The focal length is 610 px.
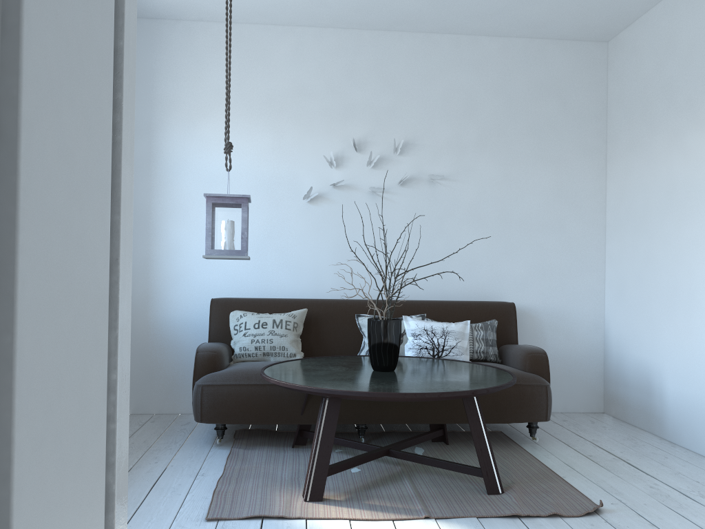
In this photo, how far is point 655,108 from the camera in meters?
4.01

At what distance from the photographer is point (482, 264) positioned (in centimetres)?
454

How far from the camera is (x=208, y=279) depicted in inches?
172

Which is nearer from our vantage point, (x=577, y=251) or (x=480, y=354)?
(x=480, y=354)

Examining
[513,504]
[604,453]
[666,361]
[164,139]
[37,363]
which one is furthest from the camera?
[164,139]

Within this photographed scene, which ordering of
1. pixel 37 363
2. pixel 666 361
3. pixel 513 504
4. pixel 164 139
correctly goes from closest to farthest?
pixel 37 363, pixel 513 504, pixel 666 361, pixel 164 139

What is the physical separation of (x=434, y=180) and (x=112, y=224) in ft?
13.1

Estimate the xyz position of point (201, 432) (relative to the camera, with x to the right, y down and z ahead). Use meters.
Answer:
(-0.95, 0.98, 3.82)

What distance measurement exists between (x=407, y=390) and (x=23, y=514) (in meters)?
2.23

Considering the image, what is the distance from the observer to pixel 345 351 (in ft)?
13.6

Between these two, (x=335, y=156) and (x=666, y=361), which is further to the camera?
(x=335, y=156)

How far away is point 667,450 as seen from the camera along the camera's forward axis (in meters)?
3.57

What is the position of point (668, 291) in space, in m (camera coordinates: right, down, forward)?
(1.98, 0.10, 3.83)

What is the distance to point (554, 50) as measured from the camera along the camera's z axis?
4607 millimetres

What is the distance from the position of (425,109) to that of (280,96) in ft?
3.51

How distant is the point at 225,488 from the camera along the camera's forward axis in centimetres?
275

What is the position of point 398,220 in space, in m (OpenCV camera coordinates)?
(0.34, -0.41, 4.49)

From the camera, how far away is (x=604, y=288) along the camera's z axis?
15.2 feet

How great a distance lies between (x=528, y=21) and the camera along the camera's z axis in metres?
4.30

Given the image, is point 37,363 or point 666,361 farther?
point 666,361

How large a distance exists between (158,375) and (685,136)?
149 inches

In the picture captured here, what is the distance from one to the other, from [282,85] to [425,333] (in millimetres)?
2062

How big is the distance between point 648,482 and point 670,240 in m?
1.58
